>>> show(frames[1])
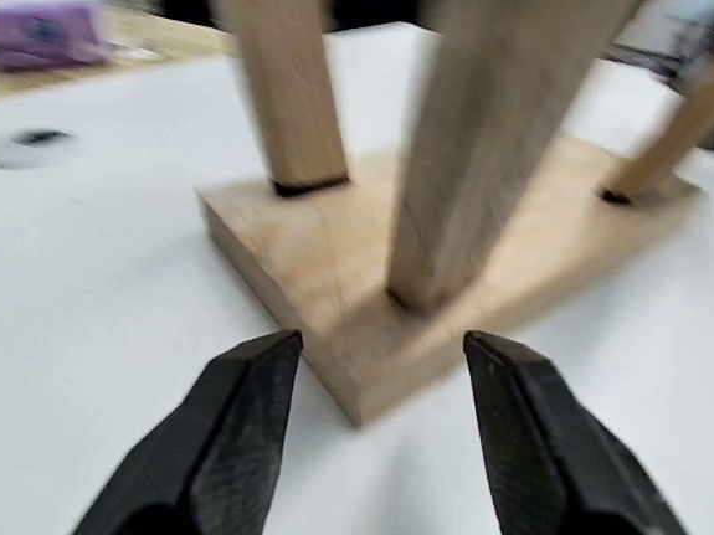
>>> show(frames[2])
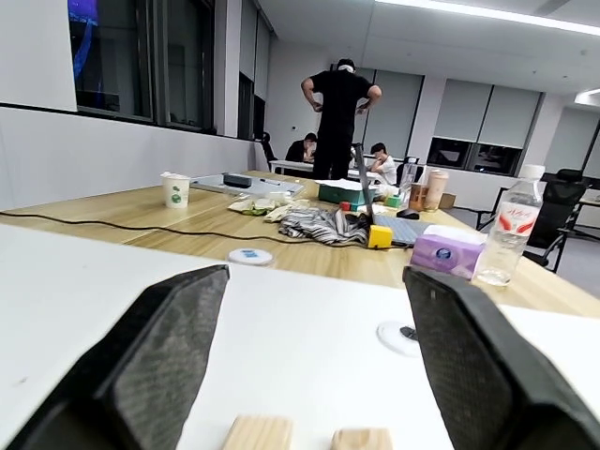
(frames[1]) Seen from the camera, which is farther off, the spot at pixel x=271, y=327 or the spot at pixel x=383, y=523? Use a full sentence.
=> Depth comparison of the spot at pixel x=271, y=327 and the spot at pixel x=383, y=523: the farther is the spot at pixel x=271, y=327.
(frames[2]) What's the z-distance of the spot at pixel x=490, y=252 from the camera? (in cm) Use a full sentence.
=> Looking through the camera, the spot at pixel x=490, y=252 is about 54.0 cm away.
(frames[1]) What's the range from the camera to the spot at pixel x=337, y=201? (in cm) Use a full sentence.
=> In camera coordinates, the spot at pixel x=337, y=201 has a depth of 18.9 cm.
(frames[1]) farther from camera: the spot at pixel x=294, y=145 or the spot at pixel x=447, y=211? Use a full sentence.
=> Of the pair the spot at pixel x=294, y=145 and the spot at pixel x=447, y=211, the one farther out is the spot at pixel x=294, y=145.
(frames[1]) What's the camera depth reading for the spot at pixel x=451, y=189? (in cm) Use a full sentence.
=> The distance between the lens and the spot at pixel x=451, y=189 is 9.4 cm.
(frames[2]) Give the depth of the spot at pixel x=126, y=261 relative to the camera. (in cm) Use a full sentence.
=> The spot at pixel x=126, y=261 appears at a camera distance of 39.8 cm.
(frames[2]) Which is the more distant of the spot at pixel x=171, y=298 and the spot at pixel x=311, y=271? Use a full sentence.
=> Of the pair the spot at pixel x=171, y=298 and the spot at pixel x=311, y=271, the one farther out is the spot at pixel x=311, y=271.
